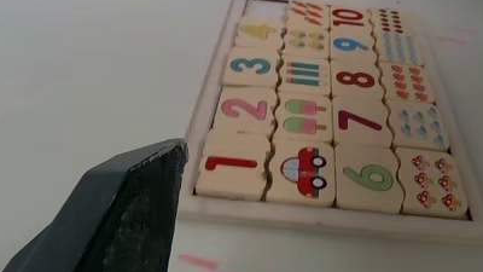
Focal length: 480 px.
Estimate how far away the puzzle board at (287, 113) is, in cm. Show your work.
Real size ≈ 13.1 cm
Endpoints: (196, 105), (457, 128)
Size in the image = √((457 − 196)² + (128 − 105)²) = 262 px
Depth = focal length × real size / size in the image = 480 × 13.1 / 262 = 24.0 cm
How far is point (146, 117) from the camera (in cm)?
22.1
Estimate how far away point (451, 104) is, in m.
0.262
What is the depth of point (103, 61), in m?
0.253
